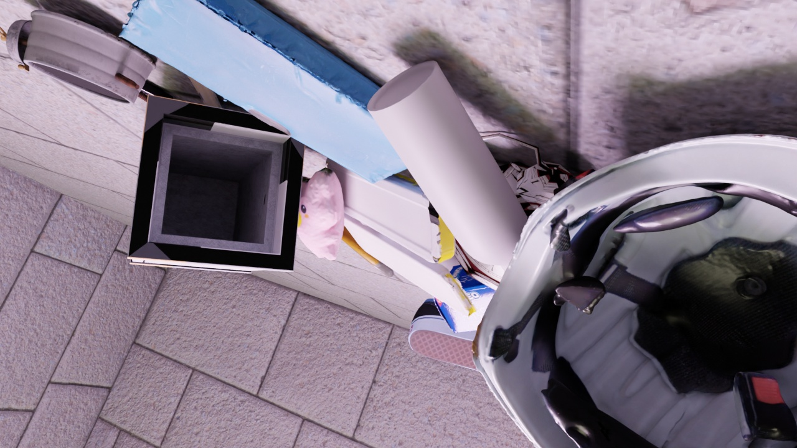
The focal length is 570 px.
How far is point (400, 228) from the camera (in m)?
0.530
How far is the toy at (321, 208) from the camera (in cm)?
58.7
